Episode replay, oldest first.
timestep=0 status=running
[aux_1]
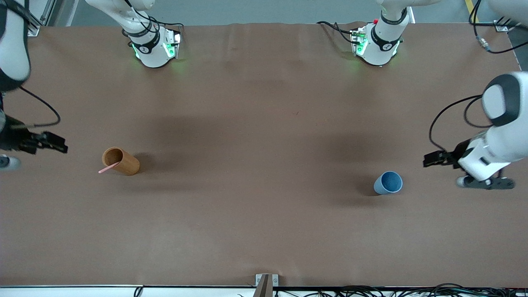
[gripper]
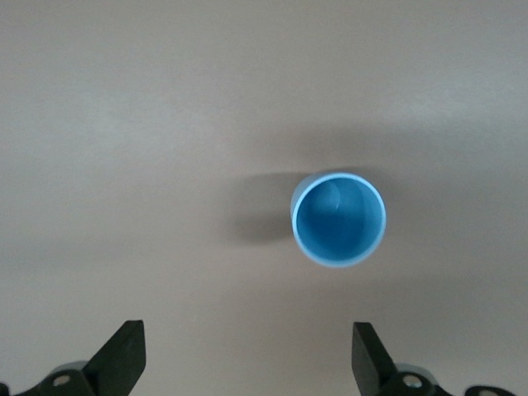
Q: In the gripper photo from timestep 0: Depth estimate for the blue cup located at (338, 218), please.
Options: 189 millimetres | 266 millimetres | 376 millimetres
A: 376 millimetres
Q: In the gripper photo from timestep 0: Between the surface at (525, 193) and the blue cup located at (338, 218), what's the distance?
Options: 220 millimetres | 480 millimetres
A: 220 millimetres
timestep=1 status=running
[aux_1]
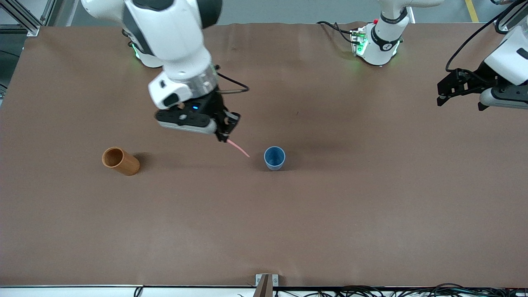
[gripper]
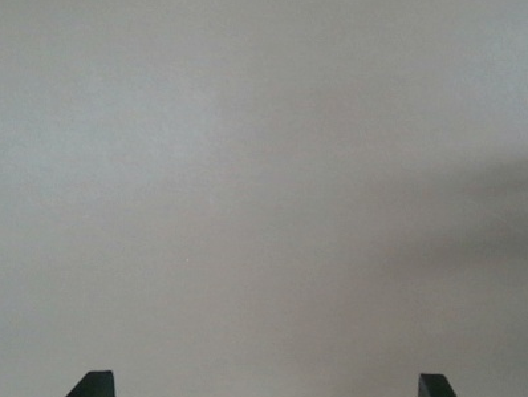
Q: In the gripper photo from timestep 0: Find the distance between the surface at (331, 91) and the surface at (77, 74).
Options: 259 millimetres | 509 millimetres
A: 259 millimetres
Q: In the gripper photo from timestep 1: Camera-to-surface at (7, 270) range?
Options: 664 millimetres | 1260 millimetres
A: 664 millimetres
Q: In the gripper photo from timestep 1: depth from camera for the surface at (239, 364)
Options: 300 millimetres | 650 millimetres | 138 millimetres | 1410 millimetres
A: 650 millimetres
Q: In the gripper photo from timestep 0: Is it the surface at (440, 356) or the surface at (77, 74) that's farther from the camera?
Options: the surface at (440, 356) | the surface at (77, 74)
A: the surface at (440, 356)
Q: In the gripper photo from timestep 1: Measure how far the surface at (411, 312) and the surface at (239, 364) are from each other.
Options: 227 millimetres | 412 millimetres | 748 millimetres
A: 227 millimetres
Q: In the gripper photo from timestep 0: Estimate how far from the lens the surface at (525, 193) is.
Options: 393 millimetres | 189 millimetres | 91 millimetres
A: 393 millimetres
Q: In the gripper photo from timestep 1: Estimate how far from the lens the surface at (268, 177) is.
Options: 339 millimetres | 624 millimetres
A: 624 millimetres
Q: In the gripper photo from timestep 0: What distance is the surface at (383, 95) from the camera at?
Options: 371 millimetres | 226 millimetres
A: 371 millimetres
